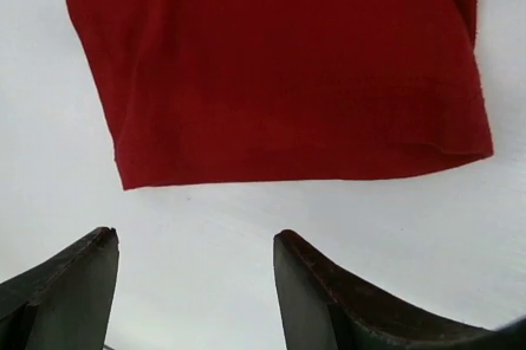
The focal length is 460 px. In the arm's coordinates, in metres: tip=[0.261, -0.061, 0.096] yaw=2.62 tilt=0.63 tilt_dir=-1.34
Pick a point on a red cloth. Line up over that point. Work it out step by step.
Red cloth: at (271, 37)
Going straight down, the gripper lands at: (273, 156)
Gap right in the picture: about -0.003 m
Gap up in the picture: about 0.053 m
Picture right, in the arm's axes = (cos(yaw), sin(yaw)) = (cos(2.62), sin(2.62)) = (-0.867, 0.498)
Picture up, in the arm's axes = (-sin(yaw), cos(yaw)) = (-0.498, -0.867)
Move = gap right * picture right + gap up * picture up = -0.003 * (-0.867, 0.498) + 0.053 * (-0.498, -0.867) = (-0.024, -0.047) m
Goal = tip + move = (0.261, -0.061) + (-0.024, -0.047) = (0.237, -0.108) m
Distance to move = sqrt((-0.024)^2 + (-0.047)^2) = 0.053 m
Lined up already (within 0.02 m)? 0.053 >= 0.02, so no
